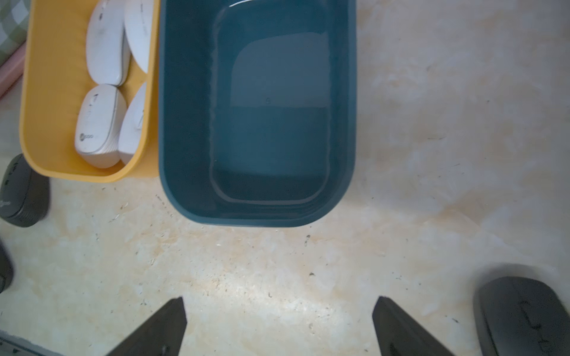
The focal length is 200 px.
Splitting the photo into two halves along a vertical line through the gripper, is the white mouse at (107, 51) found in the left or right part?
left
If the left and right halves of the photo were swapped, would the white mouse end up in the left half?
no
